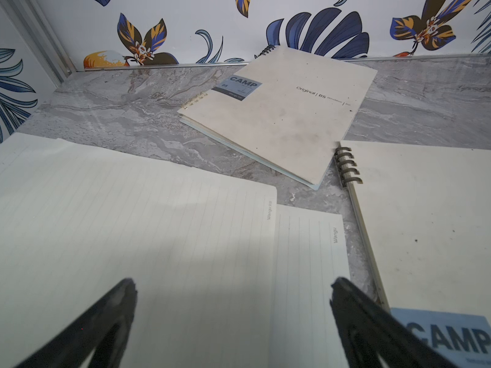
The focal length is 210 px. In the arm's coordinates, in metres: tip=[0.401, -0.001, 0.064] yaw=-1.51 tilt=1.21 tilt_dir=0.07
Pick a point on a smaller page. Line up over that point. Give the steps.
Smaller page: pixel (309, 255)
Spot straight below the gripper: (237, 315)
Offset right in the picture ≈ 0.054 m
Offset up in the picture ≈ 0.037 m
Picture right, in the arm's axes = (cos(yaw), sin(yaw)) = (cos(-1.51), sin(-1.51)) = (0.061, -0.998)
Picture up, in the arm's axes = (-sin(yaw), cos(yaw)) = (0.998, 0.061)
Move = offset right · picture right + offset up · picture up = 0.054 · (0.061, -0.998) + 0.037 · (0.998, 0.061) = (0.040, -0.052) m
New position = tip + move = (0.401, -0.001) + (0.040, -0.052) = (0.441, -0.053) m
Distance to move = √(0.040² + (-0.052)²) = 0.066 m
Lined up before the move (within 0.02 m)? 0.066 ≥ 0.02, so no
